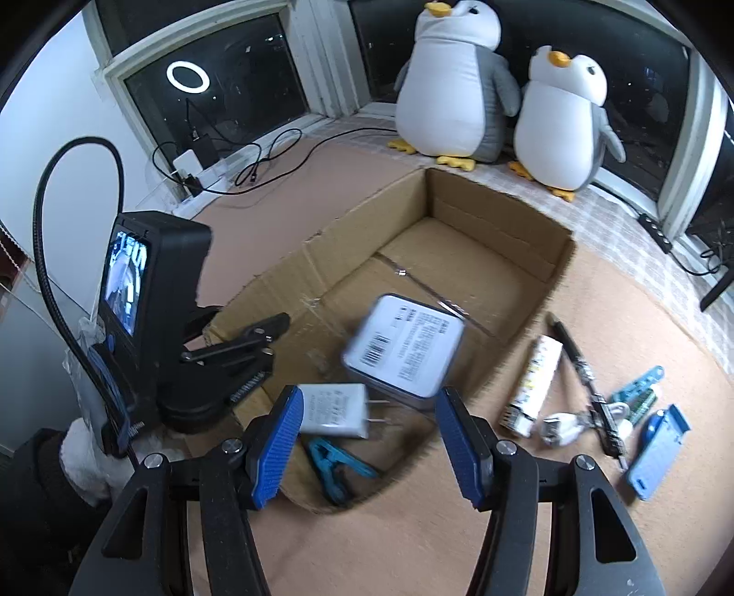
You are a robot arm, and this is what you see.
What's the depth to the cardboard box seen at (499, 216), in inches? I'd say 8.9 in.
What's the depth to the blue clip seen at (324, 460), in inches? I'd say 6.7 in.
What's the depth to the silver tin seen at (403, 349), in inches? I'd say 7.5 in.
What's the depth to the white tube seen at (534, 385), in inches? I'd say 7.0 in.
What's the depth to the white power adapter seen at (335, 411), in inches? I'd say 6.9 in.
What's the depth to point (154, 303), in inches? I'd say 3.7 in.
